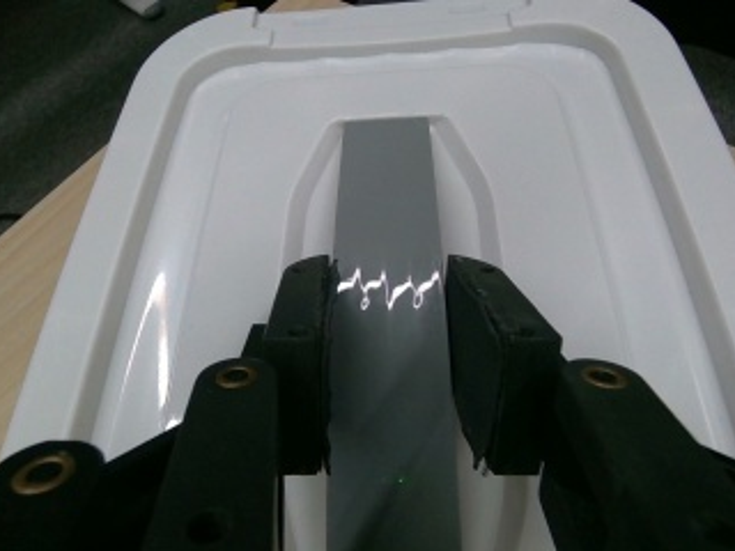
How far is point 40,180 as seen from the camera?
3.856 feet

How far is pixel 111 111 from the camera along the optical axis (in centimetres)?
127.2

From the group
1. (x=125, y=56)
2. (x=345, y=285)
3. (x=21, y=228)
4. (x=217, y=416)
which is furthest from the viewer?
(x=125, y=56)

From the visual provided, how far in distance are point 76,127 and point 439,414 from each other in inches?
57.23

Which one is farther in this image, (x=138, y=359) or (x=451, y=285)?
(x=138, y=359)

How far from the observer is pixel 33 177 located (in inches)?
46.47

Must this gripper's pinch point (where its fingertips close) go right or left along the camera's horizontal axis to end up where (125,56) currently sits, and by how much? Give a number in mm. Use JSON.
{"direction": "left", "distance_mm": 700}

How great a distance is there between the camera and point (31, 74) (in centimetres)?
137.9

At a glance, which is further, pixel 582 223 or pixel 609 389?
pixel 582 223

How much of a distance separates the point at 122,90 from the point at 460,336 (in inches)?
58.39

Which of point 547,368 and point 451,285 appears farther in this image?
point 451,285

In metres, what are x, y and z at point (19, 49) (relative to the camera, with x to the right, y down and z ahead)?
(-1.055, -0.686, 1.445)

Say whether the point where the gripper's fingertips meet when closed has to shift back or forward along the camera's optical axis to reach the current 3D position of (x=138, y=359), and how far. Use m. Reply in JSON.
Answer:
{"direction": "forward", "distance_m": 0.046}

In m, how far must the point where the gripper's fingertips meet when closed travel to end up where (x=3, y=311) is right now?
0.275

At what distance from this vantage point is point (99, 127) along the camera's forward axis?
4.089ft

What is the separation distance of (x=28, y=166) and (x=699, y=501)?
148.2 centimetres

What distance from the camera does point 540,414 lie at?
80 millimetres

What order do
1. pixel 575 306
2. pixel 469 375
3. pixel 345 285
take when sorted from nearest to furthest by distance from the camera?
1. pixel 469 375
2. pixel 345 285
3. pixel 575 306

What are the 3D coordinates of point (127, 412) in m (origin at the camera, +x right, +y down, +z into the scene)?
(-0.074, 0.042, 0.149)

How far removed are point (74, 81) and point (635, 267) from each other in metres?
1.589

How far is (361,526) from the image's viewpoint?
0.084 m

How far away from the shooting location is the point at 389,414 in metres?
0.094

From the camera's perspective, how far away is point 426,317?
0.354ft

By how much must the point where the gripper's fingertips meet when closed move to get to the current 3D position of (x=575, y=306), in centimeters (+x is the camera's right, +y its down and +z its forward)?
(5.6, 0.3, 3.7)

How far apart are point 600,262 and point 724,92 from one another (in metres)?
1.161

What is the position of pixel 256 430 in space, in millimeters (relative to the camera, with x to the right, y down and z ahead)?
(-14, 19, 60)
